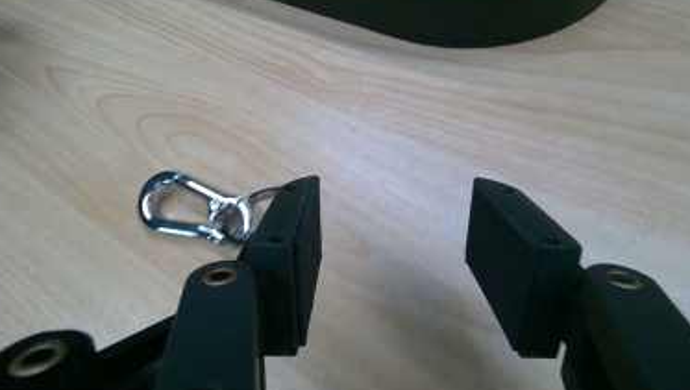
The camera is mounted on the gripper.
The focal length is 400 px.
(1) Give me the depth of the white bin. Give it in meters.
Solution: I don't see a white bin.
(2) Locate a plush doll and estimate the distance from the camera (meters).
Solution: This photo doesn't show any plush doll.
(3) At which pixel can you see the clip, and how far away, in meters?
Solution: 191,209, 0.157 m
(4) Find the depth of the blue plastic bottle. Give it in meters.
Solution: I can't answer that: there isn't a blue plastic bottle in the photo.
